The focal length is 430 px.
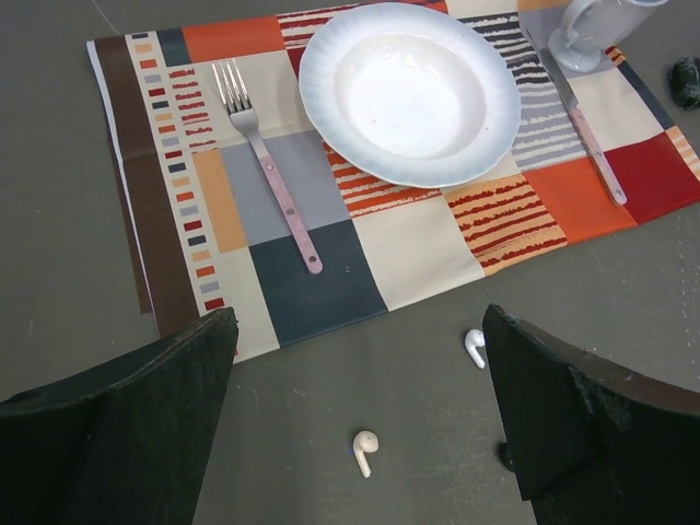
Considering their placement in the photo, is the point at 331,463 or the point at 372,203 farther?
the point at 372,203

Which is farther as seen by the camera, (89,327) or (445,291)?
(445,291)

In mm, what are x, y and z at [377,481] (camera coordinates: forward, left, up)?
(313, -16, -161)

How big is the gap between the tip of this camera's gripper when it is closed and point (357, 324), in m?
0.203

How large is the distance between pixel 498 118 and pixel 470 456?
29.7 cm

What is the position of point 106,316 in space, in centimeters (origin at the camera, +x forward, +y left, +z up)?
(32.2, 18.9, -4.1)

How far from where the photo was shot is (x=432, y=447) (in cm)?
32.7

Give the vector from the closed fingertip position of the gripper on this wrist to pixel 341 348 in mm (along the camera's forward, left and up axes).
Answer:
(192, 12, -49)

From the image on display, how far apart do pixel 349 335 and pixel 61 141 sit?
297mm

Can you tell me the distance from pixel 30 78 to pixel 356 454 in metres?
0.429

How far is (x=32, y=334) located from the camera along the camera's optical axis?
31.0cm

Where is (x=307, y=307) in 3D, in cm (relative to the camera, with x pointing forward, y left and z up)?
(34.7, 3.9, -3.6)

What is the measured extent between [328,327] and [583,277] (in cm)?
24.5

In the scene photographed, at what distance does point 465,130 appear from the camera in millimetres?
408

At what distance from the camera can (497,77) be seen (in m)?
0.413

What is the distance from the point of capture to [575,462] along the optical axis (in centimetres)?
8.5

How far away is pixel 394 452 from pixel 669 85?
1.733 feet

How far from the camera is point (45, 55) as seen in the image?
389 mm

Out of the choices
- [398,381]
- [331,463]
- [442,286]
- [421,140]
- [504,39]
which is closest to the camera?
[331,463]

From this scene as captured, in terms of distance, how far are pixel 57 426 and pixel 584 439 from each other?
9.2 centimetres

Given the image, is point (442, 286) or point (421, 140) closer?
point (442, 286)

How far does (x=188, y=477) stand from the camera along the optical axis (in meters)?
0.111

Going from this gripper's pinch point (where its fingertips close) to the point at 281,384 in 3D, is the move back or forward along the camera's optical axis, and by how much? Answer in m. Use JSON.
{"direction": "forward", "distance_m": 0.176}

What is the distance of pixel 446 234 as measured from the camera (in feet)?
1.266

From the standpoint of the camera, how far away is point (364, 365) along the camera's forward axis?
13.39 inches

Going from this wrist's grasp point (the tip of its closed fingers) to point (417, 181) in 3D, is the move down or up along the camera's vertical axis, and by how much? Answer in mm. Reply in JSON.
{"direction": "up", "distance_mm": 88}

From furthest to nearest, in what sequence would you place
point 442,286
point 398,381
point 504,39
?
point 504,39 > point 442,286 > point 398,381
